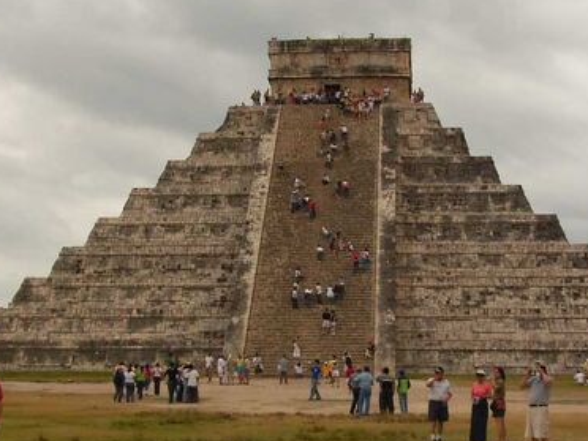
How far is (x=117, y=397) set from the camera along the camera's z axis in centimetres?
2643

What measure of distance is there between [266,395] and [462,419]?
7041 millimetres

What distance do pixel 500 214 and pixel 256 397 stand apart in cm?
1546

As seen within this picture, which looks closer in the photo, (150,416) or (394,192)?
(150,416)

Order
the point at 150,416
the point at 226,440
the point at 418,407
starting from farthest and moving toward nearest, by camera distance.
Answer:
the point at 418,407, the point at 150,416, the point at 226,440

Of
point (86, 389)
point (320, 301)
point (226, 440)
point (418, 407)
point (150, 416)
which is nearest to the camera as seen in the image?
point (226, 440)

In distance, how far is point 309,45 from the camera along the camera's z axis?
50.8 meters

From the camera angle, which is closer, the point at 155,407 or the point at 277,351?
the point at 155,407

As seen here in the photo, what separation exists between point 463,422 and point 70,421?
721 centimetres

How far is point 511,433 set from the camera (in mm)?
19043

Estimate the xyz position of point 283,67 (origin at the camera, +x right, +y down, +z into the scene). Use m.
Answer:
(-0.45, -6.76, 50.82)

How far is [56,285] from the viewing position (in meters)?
39.4

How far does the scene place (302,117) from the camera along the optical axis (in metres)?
46.1

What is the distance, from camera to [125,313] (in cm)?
3755

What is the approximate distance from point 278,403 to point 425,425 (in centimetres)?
568

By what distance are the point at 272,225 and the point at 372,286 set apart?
4.81 meters

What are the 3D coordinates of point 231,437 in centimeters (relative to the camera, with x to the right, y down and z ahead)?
(-94, 326, 1713)

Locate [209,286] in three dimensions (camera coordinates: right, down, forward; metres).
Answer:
(-2.81, 2.21, 38.10)

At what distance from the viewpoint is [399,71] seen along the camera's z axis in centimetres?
5043

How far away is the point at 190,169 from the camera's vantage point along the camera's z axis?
44068mm

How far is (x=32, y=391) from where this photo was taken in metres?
29.5

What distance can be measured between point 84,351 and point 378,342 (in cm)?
952

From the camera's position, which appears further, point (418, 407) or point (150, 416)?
point (418, 407)
